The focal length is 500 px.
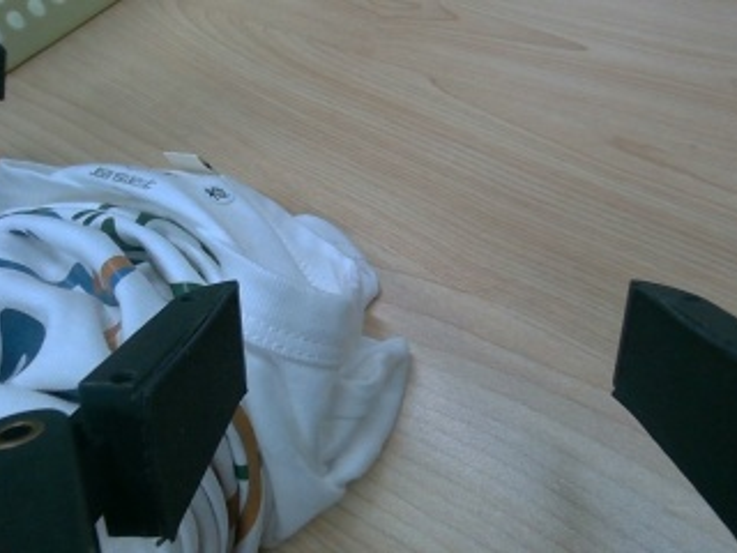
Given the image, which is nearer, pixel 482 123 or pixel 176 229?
pixel 176 229

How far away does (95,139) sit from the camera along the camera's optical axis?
265 mm

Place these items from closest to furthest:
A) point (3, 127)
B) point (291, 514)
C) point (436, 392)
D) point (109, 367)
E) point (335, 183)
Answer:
point (109, 367)
point (291, 514)
point (436, 392)
point (335, 183)
point (3, 127)

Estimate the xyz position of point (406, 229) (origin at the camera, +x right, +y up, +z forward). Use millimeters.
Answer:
(15, 18, 195)

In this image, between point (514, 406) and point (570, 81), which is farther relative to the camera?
point (570, 81)

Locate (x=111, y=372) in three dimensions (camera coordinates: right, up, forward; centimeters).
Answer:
(-3.2, -1.2, 6.3)

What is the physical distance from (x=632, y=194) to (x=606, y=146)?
0.088ft

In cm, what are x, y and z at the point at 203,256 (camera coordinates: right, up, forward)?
(-4.1, 0.5, 12.8)

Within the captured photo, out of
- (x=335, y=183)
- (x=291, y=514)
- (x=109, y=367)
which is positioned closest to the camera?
(x=109, y=367)

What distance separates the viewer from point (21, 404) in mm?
100

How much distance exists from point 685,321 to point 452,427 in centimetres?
8.9

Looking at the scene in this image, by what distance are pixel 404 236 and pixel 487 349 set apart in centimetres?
5.6

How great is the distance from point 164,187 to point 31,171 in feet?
0.18

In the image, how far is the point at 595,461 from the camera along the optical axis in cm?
13.9

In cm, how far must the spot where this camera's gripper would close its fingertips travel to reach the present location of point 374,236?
8.8

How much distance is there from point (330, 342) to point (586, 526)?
0.279 feet

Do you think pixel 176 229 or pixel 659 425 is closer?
pixel 659 425

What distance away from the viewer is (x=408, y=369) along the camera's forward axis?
0.534 feet

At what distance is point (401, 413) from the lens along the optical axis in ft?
0.52

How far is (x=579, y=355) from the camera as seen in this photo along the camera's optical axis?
156 millimetres

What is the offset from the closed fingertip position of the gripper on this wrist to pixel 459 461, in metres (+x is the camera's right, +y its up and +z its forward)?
(0.014, -0.048, 0.034)

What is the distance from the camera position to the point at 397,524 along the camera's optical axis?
0.461ft

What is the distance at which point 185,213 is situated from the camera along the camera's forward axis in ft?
0.45

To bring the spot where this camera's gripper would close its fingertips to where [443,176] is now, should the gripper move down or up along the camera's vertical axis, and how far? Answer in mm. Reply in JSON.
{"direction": "up", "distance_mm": 48}

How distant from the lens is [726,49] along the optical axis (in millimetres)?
218

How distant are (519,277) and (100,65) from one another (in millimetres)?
281

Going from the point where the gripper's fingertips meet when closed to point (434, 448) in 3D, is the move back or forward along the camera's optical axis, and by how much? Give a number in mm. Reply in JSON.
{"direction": "forward", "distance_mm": 38}
